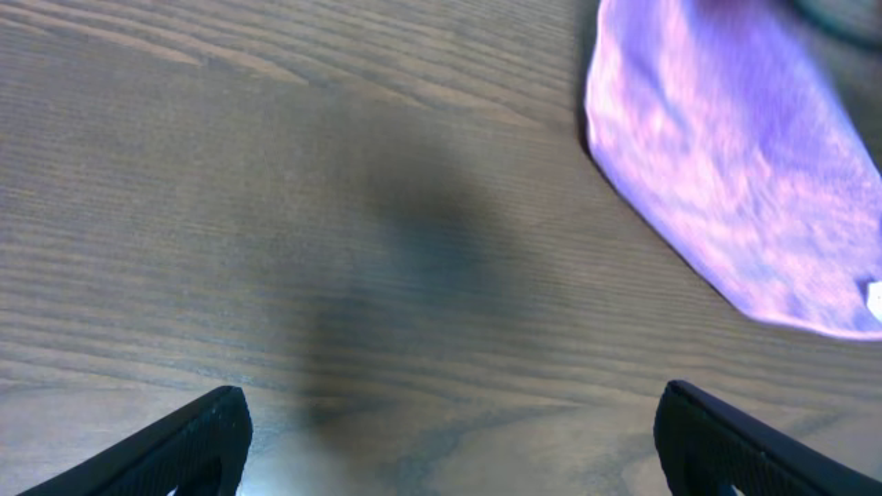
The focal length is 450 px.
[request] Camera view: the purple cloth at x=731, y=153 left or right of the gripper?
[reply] I'm going with right.
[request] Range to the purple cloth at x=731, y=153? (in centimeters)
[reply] It's 34 cm away.
